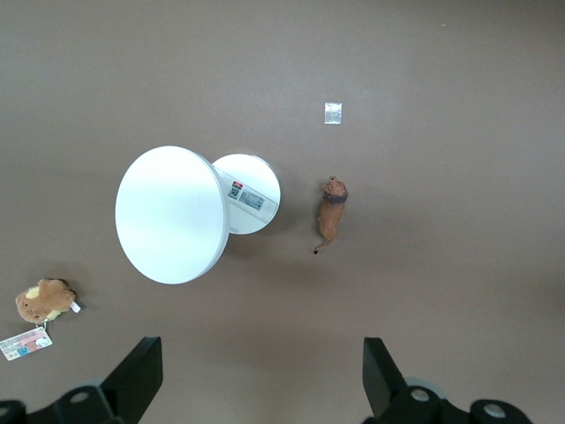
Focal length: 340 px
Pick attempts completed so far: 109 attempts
Give the depth of pixel x=346, y=316 relative to the camera. Answer in centimeters.
56.6 cm
Judge whether the plush near x=41, y=300 lies more than 20 cm away from the camera. True or false?
True
Which of these is closer to the viewer: pixel x=149, y=237 or pixel x=320, y=387?
Pixel x=149, y=237
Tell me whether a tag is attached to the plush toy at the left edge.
Yes, it has a tag.
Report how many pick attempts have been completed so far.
So far, 109 pick attempts have been completed.
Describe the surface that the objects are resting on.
The objects are on a plain, smooth grey-brown surface.
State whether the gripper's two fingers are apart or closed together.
The two gripper fingers are wide apart.
